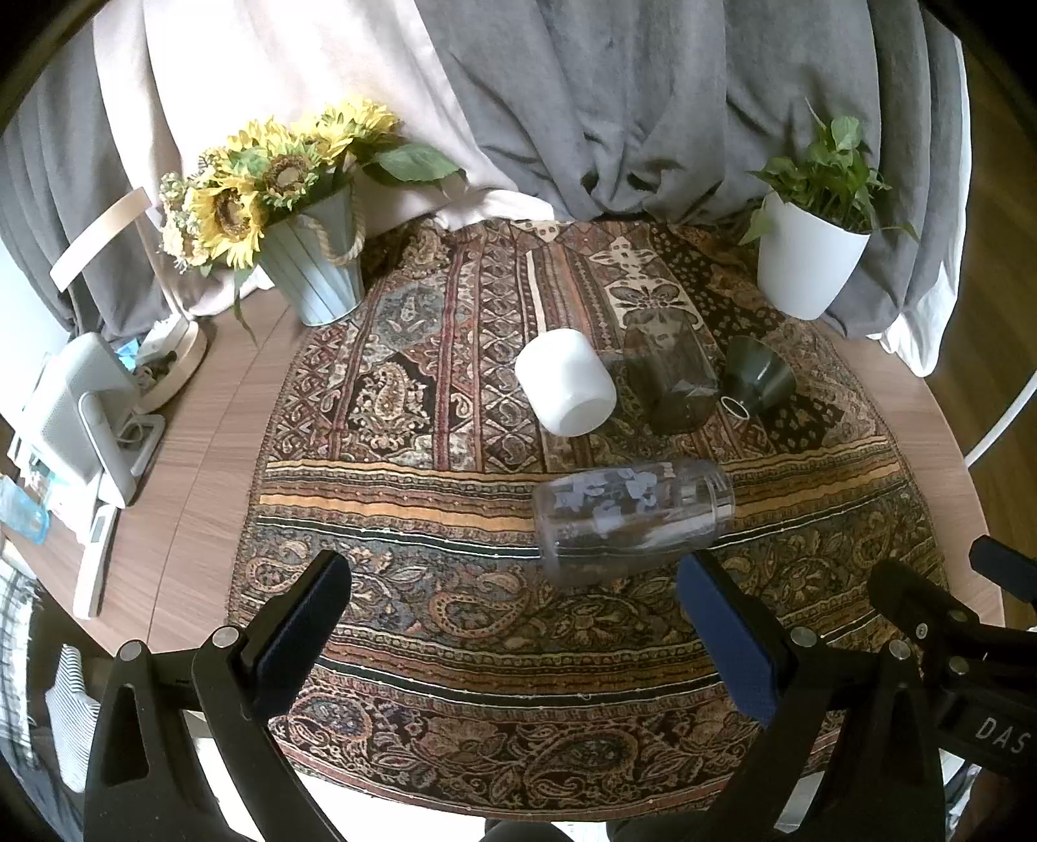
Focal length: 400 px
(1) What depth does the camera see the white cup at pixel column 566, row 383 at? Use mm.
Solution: It's roughly 285 mm from the lens.
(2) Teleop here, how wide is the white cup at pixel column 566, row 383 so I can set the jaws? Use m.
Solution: I'd put it at 0.064 m.
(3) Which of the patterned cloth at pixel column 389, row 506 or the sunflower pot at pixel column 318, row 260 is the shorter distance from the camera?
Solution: The nearer one is the patterned cloth.
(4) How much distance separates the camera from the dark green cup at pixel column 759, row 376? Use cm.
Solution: Depth: 28.2 cm.
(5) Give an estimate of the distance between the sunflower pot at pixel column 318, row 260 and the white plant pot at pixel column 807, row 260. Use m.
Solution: It's about 0.552 m.
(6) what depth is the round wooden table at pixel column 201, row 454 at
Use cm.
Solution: 33.4 cm or so.
